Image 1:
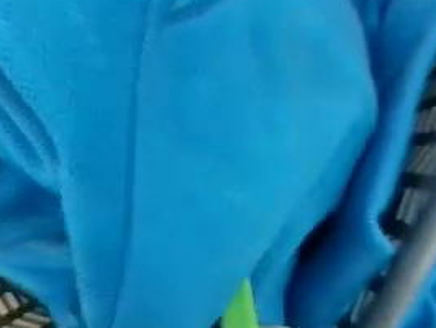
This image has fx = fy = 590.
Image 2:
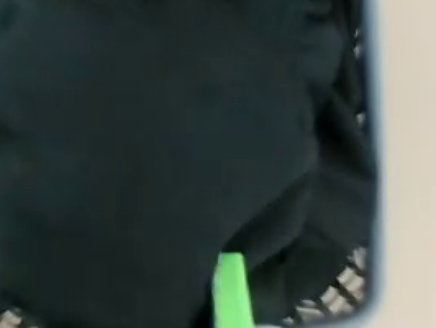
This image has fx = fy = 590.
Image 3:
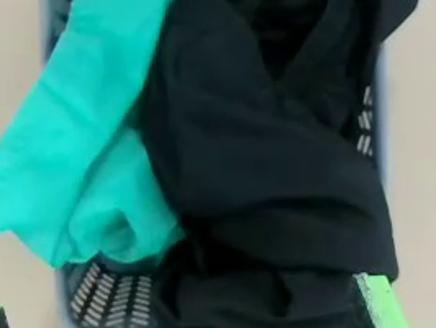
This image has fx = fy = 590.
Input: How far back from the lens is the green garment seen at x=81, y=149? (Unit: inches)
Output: 12.3
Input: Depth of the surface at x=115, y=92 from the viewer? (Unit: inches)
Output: 13.0
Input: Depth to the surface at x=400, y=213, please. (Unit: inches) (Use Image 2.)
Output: 17.2
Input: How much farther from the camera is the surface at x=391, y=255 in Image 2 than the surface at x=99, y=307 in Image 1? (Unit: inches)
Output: 13.3
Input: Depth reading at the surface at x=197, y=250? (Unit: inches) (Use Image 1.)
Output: 4.3
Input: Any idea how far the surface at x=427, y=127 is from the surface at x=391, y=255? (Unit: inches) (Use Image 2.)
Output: 4.0
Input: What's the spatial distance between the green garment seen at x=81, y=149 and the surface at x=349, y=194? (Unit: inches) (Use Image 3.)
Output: 5.8
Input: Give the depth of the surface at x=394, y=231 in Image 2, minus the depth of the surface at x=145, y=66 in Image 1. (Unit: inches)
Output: 13.3
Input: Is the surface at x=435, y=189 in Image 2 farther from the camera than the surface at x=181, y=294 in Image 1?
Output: Yes.
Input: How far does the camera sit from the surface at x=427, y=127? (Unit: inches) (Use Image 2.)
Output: 16.9
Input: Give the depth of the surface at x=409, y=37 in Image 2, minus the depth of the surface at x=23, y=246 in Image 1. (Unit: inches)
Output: 11.8
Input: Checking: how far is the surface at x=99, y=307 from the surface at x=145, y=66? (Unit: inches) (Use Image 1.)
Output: 1.7
